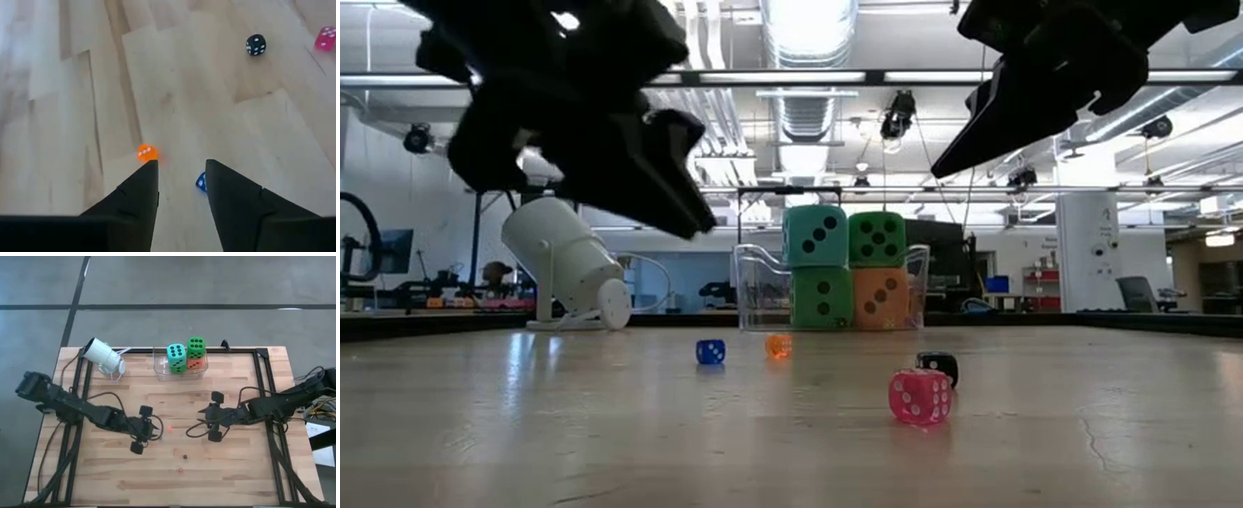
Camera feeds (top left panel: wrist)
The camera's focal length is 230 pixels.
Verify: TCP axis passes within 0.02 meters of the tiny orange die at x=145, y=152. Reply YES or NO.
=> NO.
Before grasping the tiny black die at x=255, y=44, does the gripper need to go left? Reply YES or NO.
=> NO.
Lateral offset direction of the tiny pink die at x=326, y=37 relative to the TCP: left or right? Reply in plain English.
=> The tiny pink die at x=326, y=37 is positioned to the gripper's right.
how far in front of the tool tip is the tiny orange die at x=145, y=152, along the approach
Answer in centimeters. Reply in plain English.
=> The remaining forward travel before the fingers are even with the tiny orange die at x=145, y=152 is 7.4 centimeters.
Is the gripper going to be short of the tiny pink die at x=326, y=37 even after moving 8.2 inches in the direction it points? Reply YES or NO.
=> NO.
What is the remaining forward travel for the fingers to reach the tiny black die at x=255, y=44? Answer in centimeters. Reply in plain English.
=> Measured along the approach axis, the fingertips are short of the tiny black die at x=255, y=44 by 12.4 centimeters.
